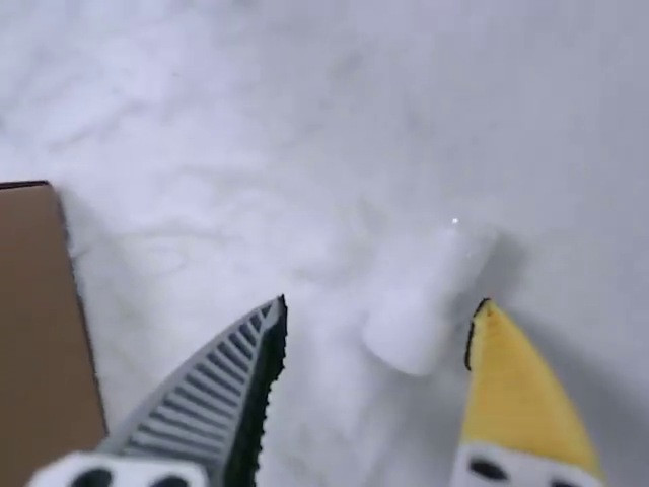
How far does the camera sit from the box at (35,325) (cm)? About 15.8cm
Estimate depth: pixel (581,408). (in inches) About 4.9in
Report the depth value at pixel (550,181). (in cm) About 11.7cm
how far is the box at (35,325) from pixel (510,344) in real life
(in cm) About 15.2cm
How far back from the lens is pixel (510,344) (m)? About 0.105m
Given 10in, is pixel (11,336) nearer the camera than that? Yes
